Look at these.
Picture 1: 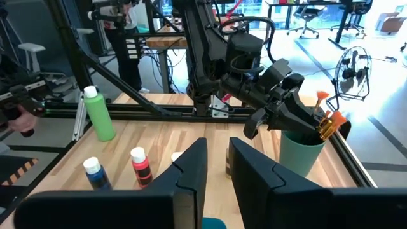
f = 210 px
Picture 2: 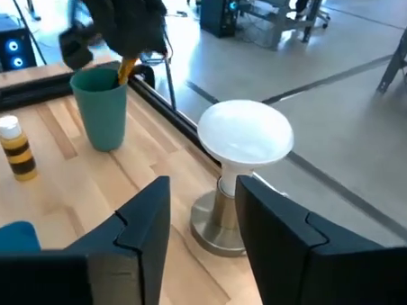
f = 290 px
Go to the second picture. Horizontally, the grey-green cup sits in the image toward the left.
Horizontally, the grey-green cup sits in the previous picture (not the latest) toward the right.
